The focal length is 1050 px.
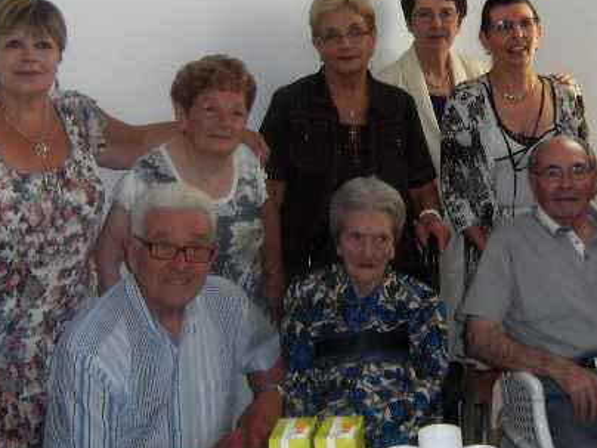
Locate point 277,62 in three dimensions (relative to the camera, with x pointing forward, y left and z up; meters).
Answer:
(3.67, 0.07, 0.56)

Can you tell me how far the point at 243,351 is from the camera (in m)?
2.53

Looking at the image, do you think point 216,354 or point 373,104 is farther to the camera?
point 373,104

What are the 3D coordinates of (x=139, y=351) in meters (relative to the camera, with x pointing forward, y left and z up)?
(2.32, 0.34, -0.27)

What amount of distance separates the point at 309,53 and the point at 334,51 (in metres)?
0.60

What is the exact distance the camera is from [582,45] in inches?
177

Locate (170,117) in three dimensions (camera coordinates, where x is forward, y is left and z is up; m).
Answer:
(3.35, 0.40, 0.34)

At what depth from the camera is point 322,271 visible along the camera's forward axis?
8.94ft

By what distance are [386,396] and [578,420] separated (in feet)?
1.75

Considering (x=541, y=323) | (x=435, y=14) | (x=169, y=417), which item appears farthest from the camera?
(x=435, y=14)

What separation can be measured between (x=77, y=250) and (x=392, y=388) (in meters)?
0.86

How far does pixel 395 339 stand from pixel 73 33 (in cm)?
127

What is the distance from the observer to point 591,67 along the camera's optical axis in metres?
4.49

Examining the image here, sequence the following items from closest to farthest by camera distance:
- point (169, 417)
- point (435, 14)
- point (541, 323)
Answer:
1. point (169, 417)
2. point (541, 323)
3. point (435, 14)

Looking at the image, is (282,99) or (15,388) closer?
(15,388)

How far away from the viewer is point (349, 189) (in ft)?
8.91

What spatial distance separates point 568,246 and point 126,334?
48.5 inches

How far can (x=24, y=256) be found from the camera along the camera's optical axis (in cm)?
259

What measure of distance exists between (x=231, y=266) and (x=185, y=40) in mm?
823

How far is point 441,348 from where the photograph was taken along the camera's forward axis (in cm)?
265

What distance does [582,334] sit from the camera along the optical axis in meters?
2.78

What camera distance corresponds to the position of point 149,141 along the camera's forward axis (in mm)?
2979
